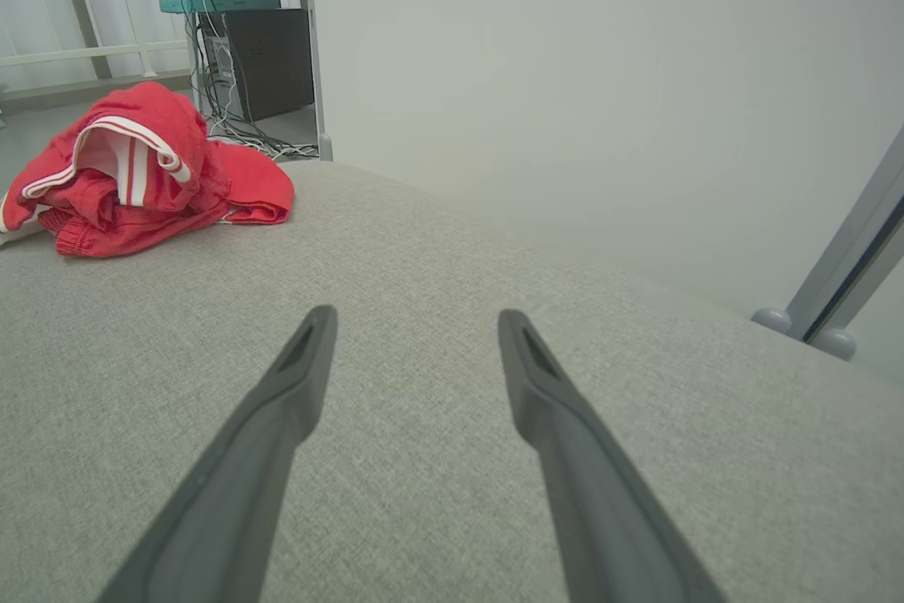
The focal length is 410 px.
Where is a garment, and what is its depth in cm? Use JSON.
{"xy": [128, 182], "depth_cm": 29.2}
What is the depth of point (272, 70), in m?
1.659
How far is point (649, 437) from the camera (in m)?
0.194
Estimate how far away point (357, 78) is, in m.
0.871
